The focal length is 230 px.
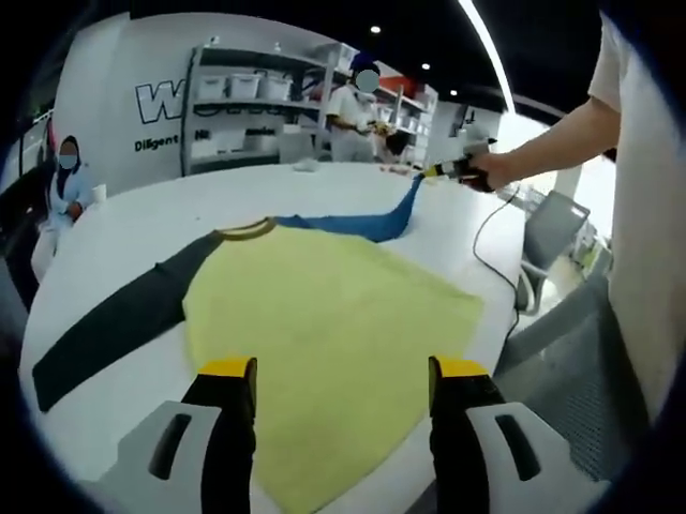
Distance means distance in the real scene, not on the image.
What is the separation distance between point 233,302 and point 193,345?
79 millimetres

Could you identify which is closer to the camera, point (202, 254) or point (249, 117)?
point (202, 254)

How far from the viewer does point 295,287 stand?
0.980ft

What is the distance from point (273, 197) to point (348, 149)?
119.0cm

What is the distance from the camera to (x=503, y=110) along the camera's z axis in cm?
373.0

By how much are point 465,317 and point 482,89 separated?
18.590 feet

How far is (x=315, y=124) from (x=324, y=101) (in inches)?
32.41

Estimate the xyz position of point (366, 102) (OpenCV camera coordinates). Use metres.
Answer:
(0.147, -1.238, 1.520)

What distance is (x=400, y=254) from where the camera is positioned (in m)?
0.425

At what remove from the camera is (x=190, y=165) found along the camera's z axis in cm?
155.2

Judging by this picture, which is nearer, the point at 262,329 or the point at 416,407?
the point at 416,407

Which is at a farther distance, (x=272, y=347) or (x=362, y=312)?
(x=362, y=312)

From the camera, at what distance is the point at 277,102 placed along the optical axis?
5.926 feet

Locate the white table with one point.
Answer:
(118, 214)

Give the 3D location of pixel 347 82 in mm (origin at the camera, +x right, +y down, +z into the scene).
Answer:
(1, -1440, 1487)

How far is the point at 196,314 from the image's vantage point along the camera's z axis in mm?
218

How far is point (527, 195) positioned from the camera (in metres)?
3.881

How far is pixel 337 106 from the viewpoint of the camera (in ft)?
4.826
